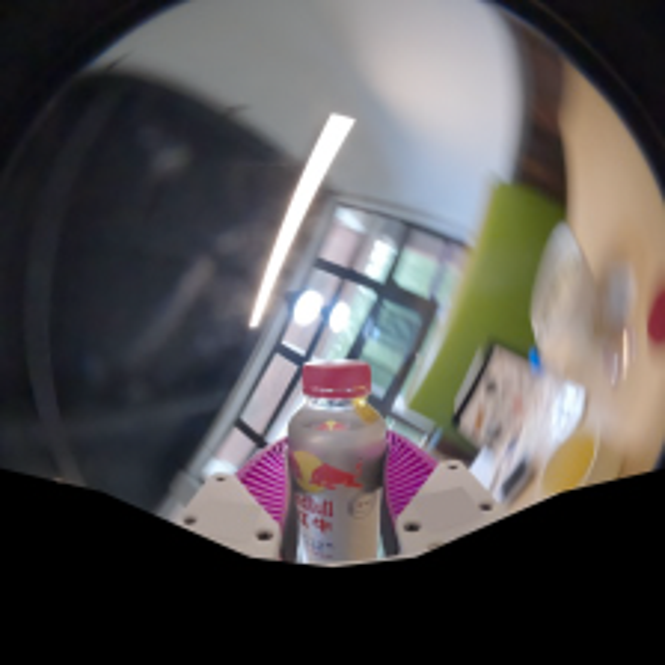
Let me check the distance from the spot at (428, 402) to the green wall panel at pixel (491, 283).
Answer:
68.7 centimetres
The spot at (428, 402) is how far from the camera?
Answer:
124.2 centimetres
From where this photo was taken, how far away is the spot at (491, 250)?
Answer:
110.7 centimetres
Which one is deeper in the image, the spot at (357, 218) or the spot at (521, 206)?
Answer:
the spot at (357, 218)
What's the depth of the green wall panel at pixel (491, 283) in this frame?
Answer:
111.2 centimetres
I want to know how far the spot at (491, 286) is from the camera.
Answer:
111.4 centimetres
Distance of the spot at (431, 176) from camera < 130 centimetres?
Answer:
no
